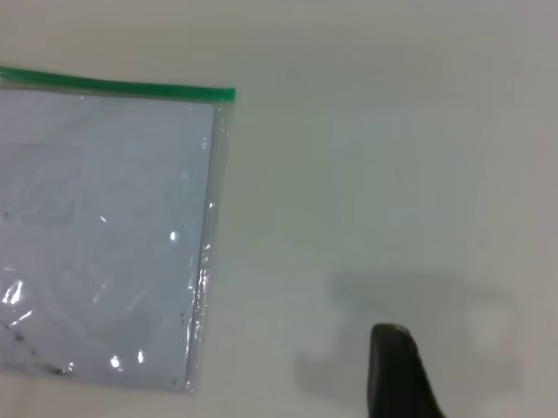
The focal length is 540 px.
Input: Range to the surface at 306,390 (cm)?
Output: ~39.8 centimetres
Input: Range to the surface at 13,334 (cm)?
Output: ~41.1 centimetres
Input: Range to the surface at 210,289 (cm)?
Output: ~41.4 centimetres
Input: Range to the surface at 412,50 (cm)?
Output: ~44.7 centimetres
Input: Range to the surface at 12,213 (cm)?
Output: ~42.9 centimetres
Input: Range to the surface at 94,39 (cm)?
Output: ~45.5 centimetres
